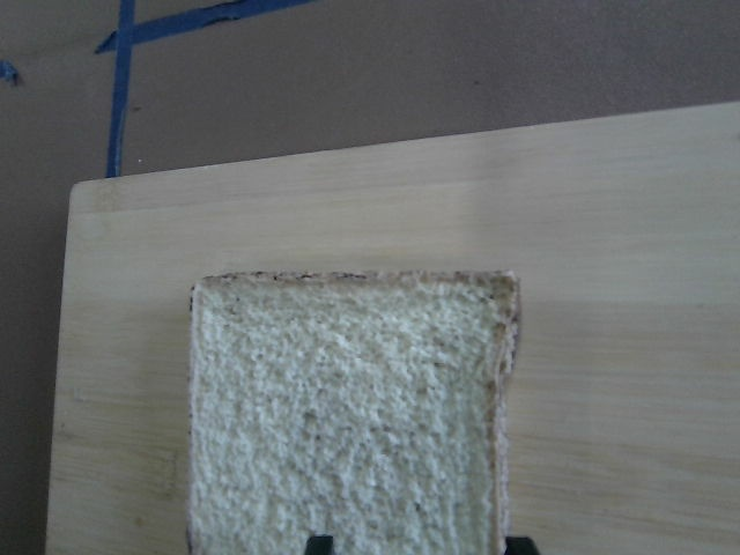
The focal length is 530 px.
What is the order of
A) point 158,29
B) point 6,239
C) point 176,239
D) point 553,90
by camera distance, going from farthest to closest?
point 6,239
point 158,29
point 176,239
point 553,90

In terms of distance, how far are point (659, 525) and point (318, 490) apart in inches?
3.83

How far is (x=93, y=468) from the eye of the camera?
8.76 inches

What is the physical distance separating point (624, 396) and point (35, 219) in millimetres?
282

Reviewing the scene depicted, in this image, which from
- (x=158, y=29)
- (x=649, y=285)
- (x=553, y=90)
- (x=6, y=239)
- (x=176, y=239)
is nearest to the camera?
(x=649, y=285)

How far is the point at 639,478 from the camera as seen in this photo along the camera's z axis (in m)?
0.15

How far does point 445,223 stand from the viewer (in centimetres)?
17.6

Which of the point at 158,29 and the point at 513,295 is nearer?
the point at 513,295

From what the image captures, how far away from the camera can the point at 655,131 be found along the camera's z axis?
0.16 meters

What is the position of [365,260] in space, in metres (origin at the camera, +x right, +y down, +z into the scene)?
(-0.002, -0.005, 0.185)

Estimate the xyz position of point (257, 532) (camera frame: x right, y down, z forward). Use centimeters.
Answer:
(-3.7, 8.3, 17.2)

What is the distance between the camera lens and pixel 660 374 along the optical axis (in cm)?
14.7

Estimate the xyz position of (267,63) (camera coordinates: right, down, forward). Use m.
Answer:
(-0.044, -0.091, 0.228)

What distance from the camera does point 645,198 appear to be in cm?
15.4

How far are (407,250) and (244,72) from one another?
11.7 cm

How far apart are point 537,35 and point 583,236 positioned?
76mm

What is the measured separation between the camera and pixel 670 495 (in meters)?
0.14

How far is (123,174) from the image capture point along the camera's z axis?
0.836 feet

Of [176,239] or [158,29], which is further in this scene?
[158,29]

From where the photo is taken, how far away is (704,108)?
0.15 m

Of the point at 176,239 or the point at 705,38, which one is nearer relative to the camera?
the point at 705,38

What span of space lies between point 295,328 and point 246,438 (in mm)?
40
